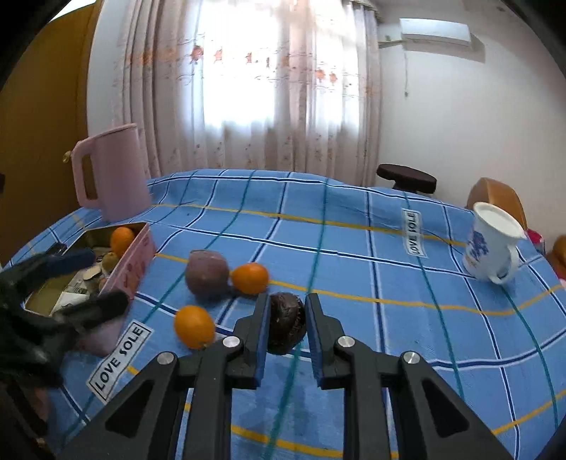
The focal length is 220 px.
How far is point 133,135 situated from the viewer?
356 millimetres

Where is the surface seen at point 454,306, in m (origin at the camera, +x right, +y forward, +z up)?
(0.202, 0.193, -0.076)

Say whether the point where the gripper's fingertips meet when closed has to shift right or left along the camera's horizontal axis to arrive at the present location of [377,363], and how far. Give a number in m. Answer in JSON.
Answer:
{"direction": "right", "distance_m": 0.032}

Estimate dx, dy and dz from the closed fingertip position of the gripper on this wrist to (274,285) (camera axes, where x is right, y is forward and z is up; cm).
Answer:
(-1.3, 11.0, -1.0)

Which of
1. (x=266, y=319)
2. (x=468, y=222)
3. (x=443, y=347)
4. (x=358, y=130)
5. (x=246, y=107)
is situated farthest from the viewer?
(x=358, y=130)

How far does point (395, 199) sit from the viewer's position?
345 mm

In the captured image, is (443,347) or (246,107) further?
(246,107)

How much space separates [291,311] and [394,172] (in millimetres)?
1992

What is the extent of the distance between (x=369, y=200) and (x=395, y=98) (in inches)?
93.02

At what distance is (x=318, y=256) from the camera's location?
11.25 inches

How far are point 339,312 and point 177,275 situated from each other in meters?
0.197

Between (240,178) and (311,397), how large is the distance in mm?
405

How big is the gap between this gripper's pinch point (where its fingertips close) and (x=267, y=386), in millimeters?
75

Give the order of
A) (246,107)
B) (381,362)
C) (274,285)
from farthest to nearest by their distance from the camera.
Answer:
(246,107) → (274,285) → (381,362)

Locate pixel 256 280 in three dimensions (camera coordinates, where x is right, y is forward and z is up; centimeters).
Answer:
(-2.9, 21.6, -3.7)

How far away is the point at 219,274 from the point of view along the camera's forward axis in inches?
8.10

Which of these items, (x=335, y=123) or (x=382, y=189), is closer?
(x=382, y=189)

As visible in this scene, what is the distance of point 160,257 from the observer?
0.280m

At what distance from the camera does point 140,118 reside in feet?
2.354

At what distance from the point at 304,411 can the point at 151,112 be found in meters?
1.184

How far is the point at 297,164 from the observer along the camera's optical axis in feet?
4.922

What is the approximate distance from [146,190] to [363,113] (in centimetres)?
208.0

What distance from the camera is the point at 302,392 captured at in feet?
0.444

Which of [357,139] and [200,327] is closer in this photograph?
[200,327]

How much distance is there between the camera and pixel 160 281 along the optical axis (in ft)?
0.773

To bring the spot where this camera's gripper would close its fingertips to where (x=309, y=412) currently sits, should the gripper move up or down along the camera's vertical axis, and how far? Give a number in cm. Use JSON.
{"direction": "down", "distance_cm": 8.5}

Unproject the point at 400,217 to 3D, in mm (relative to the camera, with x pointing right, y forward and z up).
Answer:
(194, 329, 45)
